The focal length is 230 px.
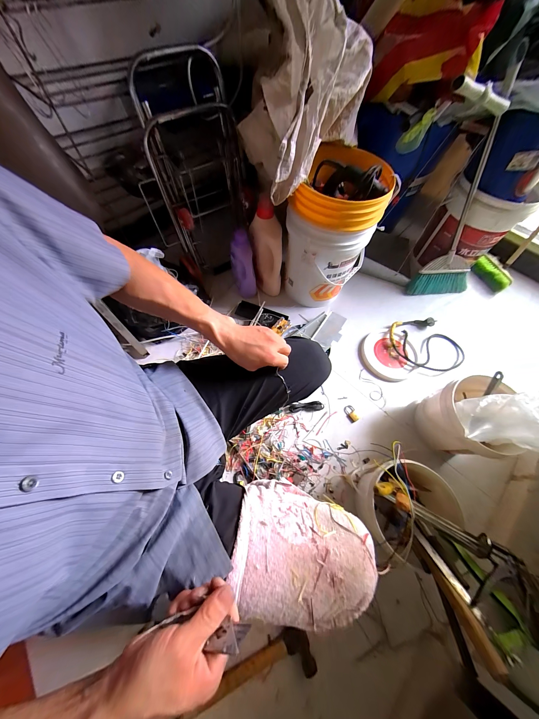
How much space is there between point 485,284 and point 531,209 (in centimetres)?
39.7

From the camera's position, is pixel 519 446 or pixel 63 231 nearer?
pixel 63 231

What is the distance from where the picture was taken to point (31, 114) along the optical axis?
0.61 m

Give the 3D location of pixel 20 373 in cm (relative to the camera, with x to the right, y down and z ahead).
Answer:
(-17.6, 1.0, 16.5)

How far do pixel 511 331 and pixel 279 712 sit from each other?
160.0 centimetres

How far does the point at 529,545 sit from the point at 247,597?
834 millimetres

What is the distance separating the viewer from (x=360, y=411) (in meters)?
0.83

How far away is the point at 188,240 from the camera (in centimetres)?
89.0

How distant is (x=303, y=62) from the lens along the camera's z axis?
45.0 centimetres

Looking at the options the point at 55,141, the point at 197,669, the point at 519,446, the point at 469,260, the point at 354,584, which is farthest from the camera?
the point at 469,260

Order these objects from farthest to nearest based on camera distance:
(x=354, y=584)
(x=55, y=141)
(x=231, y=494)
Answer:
(x=55, y=141), (x=231, y=494), (x=354, y=584)

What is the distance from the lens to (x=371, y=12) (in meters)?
0.77

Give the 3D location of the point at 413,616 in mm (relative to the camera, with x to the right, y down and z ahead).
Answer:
(362, 649, 591)

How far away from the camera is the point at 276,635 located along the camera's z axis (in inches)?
22.47

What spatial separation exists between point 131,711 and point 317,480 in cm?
60.2

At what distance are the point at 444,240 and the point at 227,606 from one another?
1356mm

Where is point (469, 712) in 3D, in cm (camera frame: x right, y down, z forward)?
(37.3, 65.7, 43.6)

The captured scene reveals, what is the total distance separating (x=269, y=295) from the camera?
108.0 centimetres

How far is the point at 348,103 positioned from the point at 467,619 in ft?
3.62

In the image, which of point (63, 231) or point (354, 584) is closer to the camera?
point (63, 231)

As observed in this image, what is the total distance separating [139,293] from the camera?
0.36m

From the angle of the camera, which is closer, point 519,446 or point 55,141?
point 519,446

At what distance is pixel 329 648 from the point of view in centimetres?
58.4
